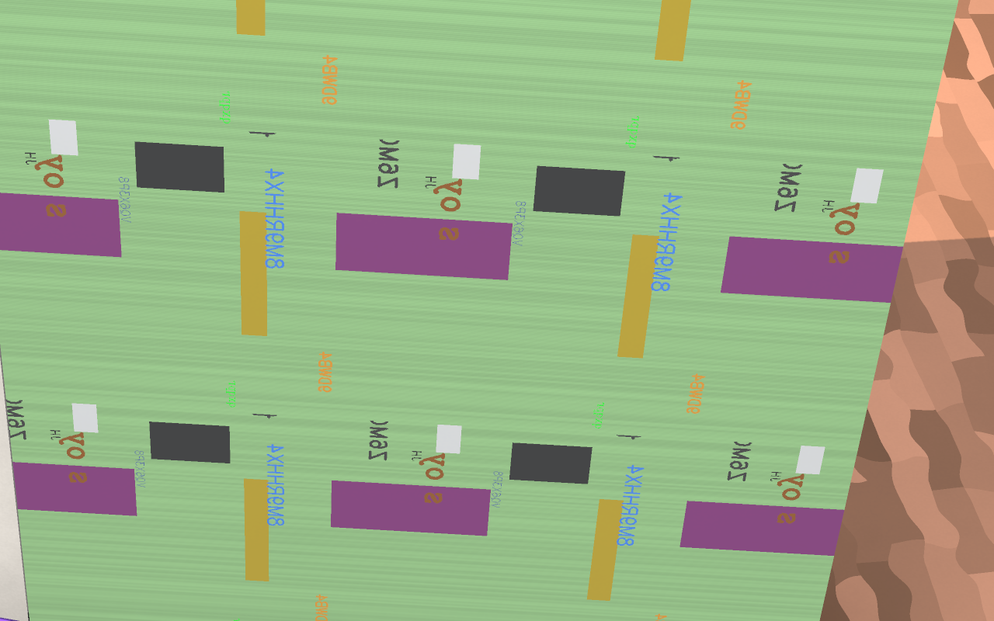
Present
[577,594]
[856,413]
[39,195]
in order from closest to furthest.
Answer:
1. [39,195]
2. [856,413]
3. [577,594]

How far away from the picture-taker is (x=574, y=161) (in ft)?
1.791

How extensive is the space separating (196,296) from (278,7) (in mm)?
84

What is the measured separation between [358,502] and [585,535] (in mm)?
56

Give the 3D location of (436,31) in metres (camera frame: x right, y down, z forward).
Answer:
(-0.012, -0.057, 0.523)

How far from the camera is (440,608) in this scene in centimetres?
64.8

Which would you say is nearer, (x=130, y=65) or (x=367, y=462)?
(x=130, y=65)

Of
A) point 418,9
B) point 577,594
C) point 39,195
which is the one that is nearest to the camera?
point 418,9

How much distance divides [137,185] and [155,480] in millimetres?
94

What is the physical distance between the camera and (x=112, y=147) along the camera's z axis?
546mm

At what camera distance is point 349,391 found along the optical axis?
1.954ft

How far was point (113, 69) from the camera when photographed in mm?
532

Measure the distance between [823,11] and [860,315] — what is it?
0.281 feet

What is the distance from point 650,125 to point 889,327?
27.5 cm

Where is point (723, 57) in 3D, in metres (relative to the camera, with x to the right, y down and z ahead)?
(0.046, -0.052, 0.526)

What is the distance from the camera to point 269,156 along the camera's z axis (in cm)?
54.7

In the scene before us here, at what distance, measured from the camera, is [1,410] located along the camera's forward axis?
0.633 metres

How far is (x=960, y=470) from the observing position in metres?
0.752

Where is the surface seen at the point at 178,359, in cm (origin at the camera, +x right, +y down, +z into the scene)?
(-7.3, 1.1, 59.0)

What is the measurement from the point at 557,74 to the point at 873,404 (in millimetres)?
271

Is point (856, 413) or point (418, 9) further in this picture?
point (856, 413)

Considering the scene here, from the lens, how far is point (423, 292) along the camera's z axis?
0.573m
